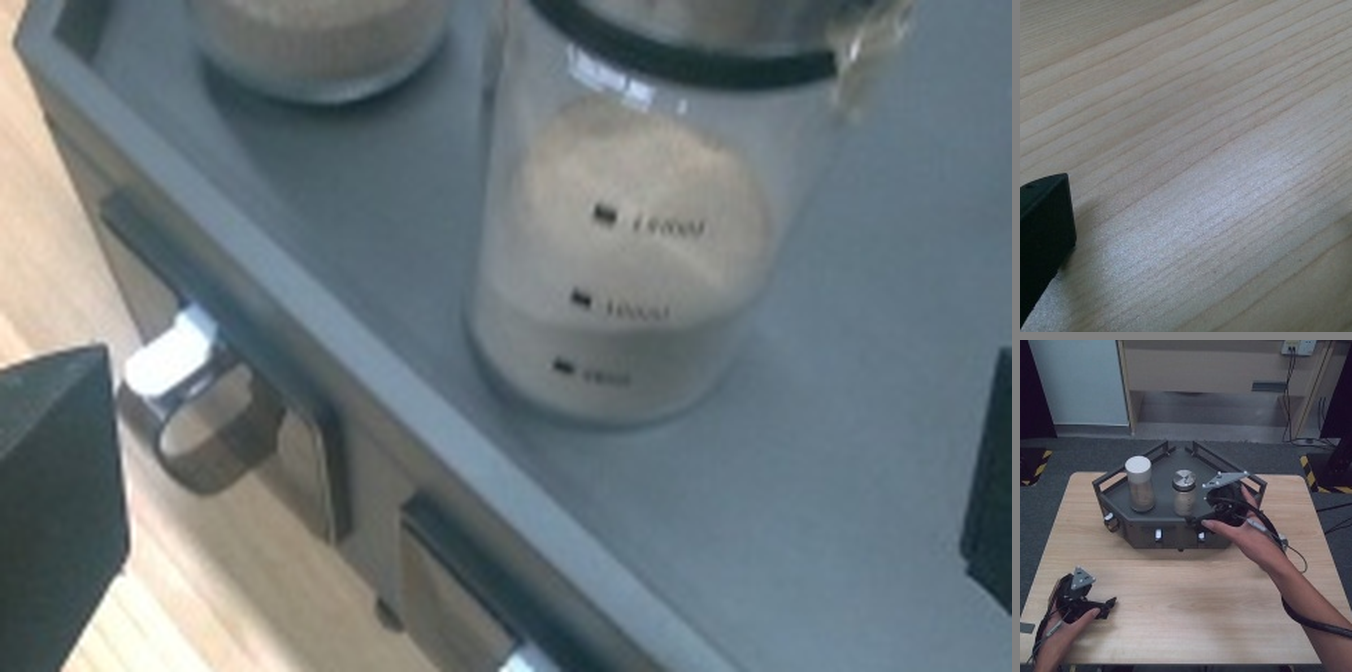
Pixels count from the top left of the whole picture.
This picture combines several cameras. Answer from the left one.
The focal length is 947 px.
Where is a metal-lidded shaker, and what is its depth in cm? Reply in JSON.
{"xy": [671, 128], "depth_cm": 12.3}
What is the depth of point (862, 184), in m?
0.222
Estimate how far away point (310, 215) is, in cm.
21.1
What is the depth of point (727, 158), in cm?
12.6
